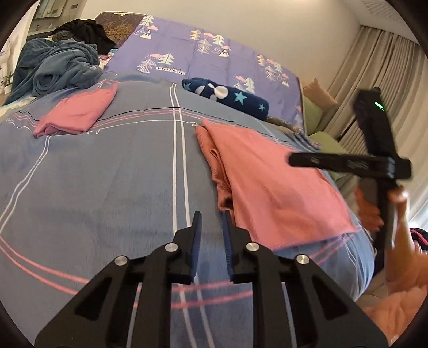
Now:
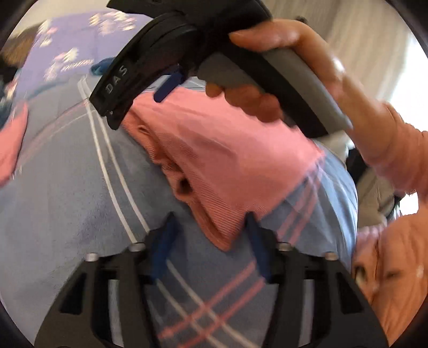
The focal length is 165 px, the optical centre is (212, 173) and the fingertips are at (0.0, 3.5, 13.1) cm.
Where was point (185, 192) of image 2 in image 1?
[226, 207]
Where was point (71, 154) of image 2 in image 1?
[150, 144]
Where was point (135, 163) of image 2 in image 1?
[199, 174]
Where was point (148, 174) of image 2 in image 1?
[205, 185]
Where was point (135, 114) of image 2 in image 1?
[211, 138]
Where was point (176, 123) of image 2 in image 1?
[241, 159]
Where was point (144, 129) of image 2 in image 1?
[214, 153]
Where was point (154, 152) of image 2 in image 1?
[215, 172]
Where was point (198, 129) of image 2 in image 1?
[256, 170]
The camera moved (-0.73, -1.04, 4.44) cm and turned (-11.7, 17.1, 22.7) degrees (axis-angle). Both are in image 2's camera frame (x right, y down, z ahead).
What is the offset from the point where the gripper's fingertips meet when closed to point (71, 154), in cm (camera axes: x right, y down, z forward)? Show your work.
Same point in image 1: (150, 144)
Lens distortion: too large to triangulate
Depth ~ 13.5 cm
Right of the camera ~ -16.0 cm
Down from the camera ~ -2.2 cm
Offset = (right, down, depth) - fingertips = (-16.0, -2.2, 13.5) - (0.0, 3.5, 13.1) = (-16.0, -5.7, 0.4) cm
Between the fingers? no
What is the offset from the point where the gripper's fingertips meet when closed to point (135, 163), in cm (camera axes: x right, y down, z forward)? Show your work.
Same point in image 1: (199, 174)
Lens distortion: small
With the camera's turn undone = (199, 174) rotated by (11.7, -17.1, -22.7) degrees = (142, 155)
Shift in y = 155 - 163 = -8 px, too small to triangulate
Depth ~ 14.5 cm
Right of the camera ~ -7.3 cm
Down from the camera ~ -0.9 cm
Offset = (right, down, depth) - fingertips = (-7.3, -0.9, 14.5) - (0.0, 3.5, 13.1) = (-7.3, -4.4, 1.4) cm
Between the fingers? no
